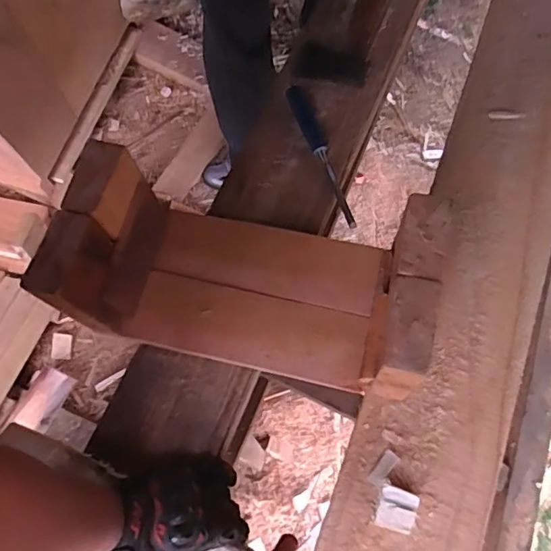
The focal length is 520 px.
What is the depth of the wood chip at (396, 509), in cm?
57.8
